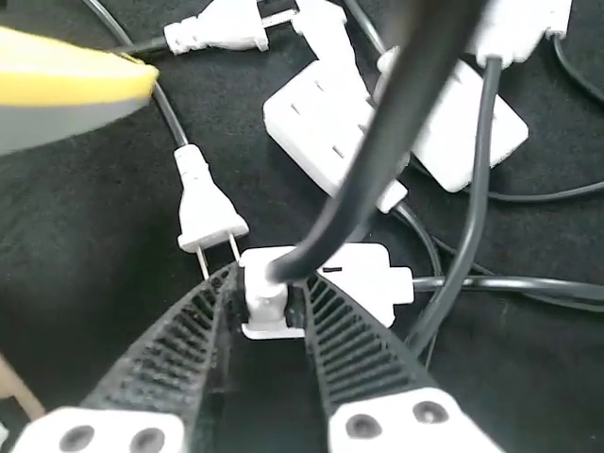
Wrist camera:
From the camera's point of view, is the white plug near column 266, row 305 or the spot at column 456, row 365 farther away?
The spot at column 456, row 365, by depth.

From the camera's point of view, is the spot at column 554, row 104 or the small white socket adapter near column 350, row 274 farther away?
The spot at column 554, row 104, by depth.

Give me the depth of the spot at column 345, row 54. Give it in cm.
About 15.6 centimeters.

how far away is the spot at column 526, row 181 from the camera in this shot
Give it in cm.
Roughly 15.9 centimeters from the viewpoint.

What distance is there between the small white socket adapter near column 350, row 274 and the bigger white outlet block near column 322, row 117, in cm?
It's about 5.4 centimeters.

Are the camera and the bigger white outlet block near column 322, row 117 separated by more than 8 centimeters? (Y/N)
Y

